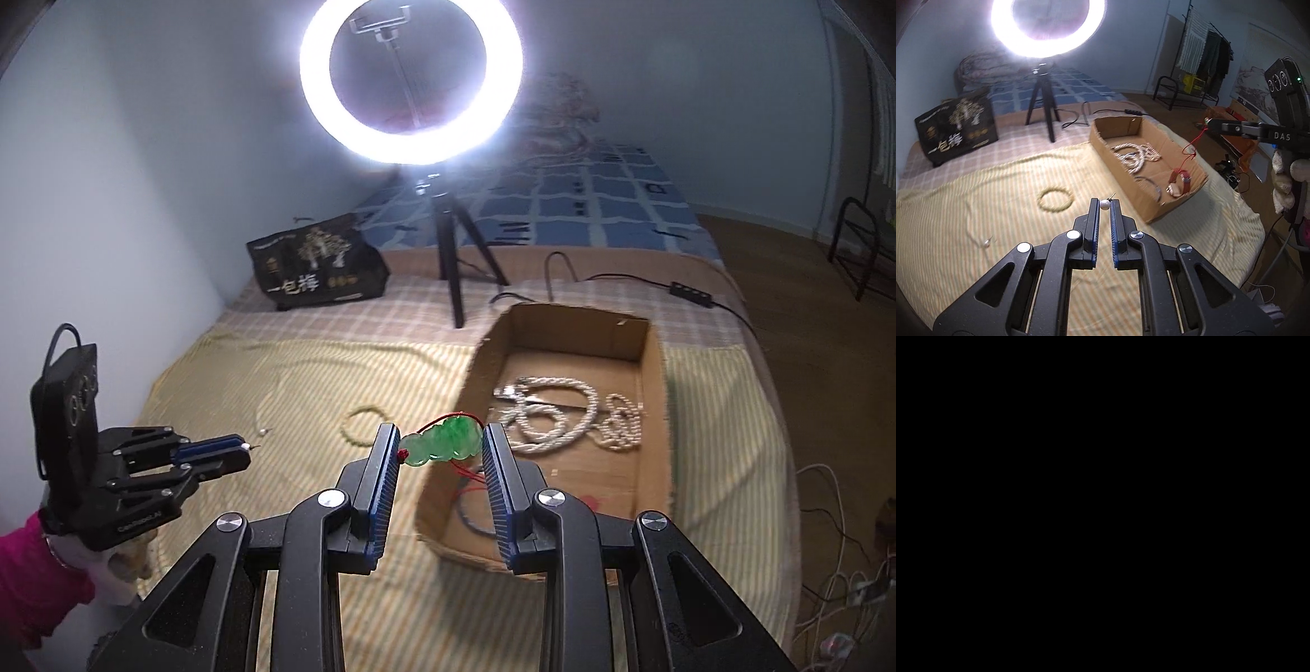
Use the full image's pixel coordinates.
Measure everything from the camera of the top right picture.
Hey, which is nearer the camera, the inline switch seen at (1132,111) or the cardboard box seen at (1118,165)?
The inline switch seen at (1132,111) and the cardboard box seen at (1118,165) differ in depth, and the closer of them is the cardboard box.
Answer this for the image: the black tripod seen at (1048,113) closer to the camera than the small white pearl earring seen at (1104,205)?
no
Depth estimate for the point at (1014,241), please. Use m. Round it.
In camera coordinates, the point at (1014,241) has a depth of 0.20 metres.
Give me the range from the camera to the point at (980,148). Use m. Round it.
Measured from the camera, the point at (980,148) is 0.33 metres away.
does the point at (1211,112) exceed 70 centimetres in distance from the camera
yes
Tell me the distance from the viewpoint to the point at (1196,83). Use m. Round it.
From where the picture was taken, the point at (1196,83) is about 1.77 metres away.
